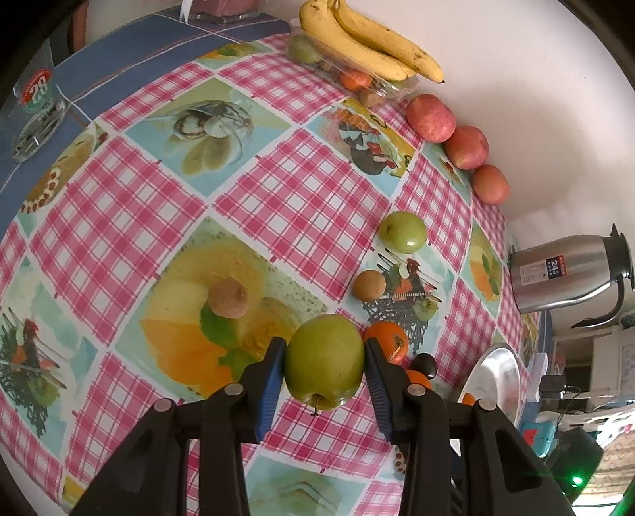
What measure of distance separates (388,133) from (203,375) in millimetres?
325

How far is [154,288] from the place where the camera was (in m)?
0.14

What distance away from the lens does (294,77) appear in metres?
0.22

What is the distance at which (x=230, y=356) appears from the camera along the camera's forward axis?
0.15 meters

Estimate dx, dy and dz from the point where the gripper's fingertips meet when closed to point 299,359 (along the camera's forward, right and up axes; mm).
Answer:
(-32, -9, 1)

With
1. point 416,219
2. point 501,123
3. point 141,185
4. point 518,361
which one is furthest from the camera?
point 518,361

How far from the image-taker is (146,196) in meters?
0.14

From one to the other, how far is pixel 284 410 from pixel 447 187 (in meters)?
0.34

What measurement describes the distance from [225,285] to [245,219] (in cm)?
5.8

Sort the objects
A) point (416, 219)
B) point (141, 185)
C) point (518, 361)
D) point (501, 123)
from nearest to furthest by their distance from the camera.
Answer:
point (141, 185), point (416, 219), point (501, 123), point (518, 361)

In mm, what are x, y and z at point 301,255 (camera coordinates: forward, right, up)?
(186, -16, 19)

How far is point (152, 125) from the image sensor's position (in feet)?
0.47

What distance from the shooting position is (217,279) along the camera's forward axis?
0.15m

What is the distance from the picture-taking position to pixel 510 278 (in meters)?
0.36

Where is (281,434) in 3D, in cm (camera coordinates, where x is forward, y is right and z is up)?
(15.1, -3.0, -11.3)

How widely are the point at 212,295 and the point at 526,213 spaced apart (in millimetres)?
564

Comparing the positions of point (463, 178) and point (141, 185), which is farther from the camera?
point (463, 178)

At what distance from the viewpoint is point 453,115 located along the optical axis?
0.27 meters

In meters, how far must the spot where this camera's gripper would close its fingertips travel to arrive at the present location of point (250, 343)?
0.06

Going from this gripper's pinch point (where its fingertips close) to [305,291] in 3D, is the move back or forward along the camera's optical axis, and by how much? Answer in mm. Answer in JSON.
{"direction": "forward", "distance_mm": 51}

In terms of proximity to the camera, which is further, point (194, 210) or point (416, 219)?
point (416, 219)

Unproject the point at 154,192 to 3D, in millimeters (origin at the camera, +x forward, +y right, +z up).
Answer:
(142, -125, 65)

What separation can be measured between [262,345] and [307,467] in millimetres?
109

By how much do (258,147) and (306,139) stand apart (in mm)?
50

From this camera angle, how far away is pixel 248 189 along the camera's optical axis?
0.18m

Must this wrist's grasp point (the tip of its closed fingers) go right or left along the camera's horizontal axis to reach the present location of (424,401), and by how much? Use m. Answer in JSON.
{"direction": "right", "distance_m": 0.033}

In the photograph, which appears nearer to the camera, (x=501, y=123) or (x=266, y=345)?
(x=266, y=345)
